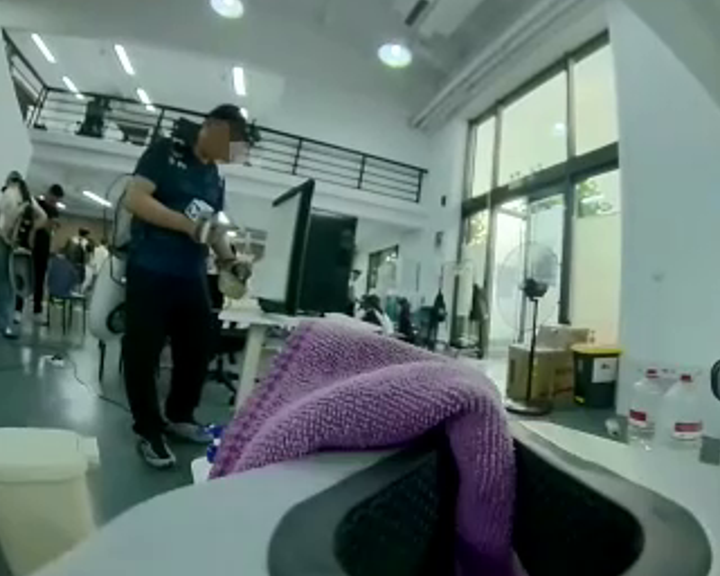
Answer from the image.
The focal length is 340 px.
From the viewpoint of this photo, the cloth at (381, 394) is 0.07 m away.
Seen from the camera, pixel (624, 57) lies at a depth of 2.32 m.
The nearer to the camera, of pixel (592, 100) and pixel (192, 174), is pixel (192, 174).
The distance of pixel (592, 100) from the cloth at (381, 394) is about 4.64 m.
